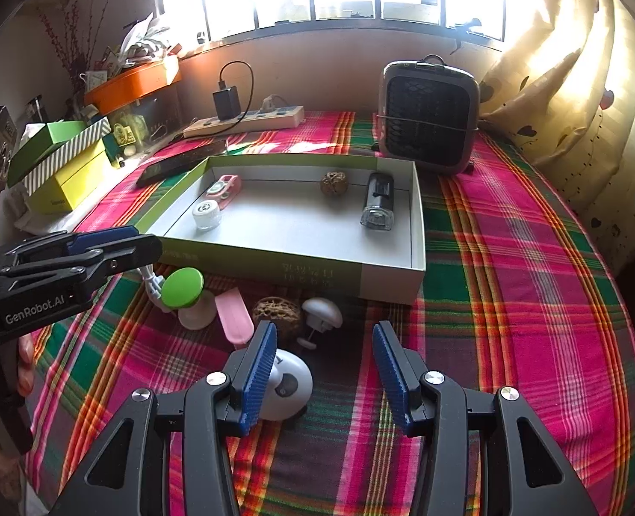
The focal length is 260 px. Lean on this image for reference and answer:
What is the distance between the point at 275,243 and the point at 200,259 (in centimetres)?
6.3

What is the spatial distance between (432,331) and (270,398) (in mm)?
106

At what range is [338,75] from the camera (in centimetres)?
47.6

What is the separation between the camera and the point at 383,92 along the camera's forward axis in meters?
0.251

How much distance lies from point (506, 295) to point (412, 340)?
0.090m

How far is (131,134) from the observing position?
0.481 m

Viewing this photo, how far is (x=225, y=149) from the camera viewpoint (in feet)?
1.194

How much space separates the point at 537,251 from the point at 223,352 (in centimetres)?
28.5

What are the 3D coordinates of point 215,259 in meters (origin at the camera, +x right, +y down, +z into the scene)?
(-0.074, 0.001, 0.182)

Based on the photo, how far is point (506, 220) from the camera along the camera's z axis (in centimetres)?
22.4

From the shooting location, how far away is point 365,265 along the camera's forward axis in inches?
5.85

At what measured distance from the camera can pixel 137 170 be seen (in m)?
0.411

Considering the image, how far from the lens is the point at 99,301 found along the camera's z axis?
0.191 metres

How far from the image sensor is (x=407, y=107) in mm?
246

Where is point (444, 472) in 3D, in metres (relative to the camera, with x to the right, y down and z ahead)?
(0.028, 0.048, 0.039)

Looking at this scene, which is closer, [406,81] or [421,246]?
[421,246]

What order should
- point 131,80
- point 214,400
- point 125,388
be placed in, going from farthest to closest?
point 131,80 > point 125,388 > point 214,400

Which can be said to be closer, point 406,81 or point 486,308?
point 486,308

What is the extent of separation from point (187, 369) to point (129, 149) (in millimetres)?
628

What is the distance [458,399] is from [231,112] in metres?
0.555

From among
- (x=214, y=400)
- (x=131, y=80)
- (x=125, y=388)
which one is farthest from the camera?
(x=131, y=80)

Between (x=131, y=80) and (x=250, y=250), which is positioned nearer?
(x=250, y=250)

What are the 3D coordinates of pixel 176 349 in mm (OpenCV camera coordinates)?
(-98, 63, 156)
